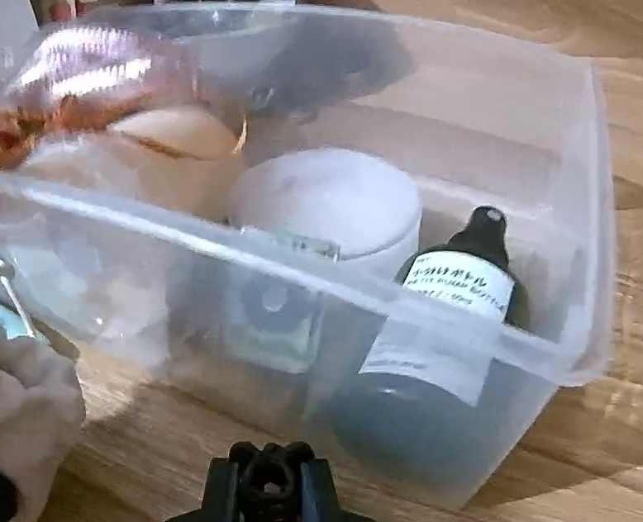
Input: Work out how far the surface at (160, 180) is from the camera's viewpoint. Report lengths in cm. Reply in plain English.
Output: Along the camera's viewing axis, the surface at (160, 180) is 14.2 centimeters out.
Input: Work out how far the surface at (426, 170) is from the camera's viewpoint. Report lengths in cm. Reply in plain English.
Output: Along the camera's viewing axis, the surface at (426, 170) is 24.3 centimeters out.
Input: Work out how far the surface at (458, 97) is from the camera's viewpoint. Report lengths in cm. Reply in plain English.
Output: Along the camera's viewing axis, the surface at (458, 97) is 21.2 centimeters out.
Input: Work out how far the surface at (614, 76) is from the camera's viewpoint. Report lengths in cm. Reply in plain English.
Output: Along the camera's viewing axis, the surface at (614, 76) is 27.7 centimeters out.
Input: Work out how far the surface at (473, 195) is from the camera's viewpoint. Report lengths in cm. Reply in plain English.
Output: Along the camera's viewing axis, the surface at (473, 195) is 22.8 centimeters out.
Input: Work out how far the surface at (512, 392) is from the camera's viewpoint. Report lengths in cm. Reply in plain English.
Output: Along the camera's viewing axis, the surface at (512, 392) is 8.4 centimeters out.
